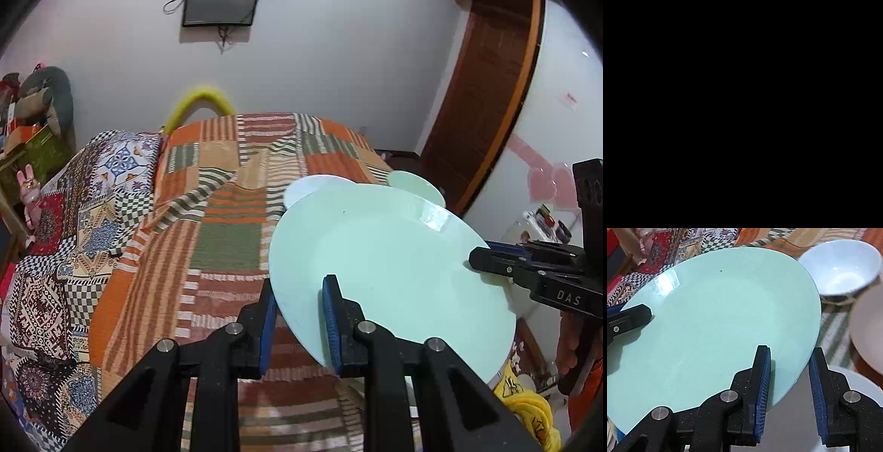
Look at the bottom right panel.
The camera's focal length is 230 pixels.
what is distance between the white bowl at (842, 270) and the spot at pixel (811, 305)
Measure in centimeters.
Roughly 28 cm.
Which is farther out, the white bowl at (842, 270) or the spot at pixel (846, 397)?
The more distant is the white bowl at (842, 270).
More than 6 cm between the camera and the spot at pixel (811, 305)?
yes
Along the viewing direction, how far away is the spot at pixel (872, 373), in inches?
That's 10 in.
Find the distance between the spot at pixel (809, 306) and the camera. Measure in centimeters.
13 cm, roughly.
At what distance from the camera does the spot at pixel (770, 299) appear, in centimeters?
That's 16 cm.
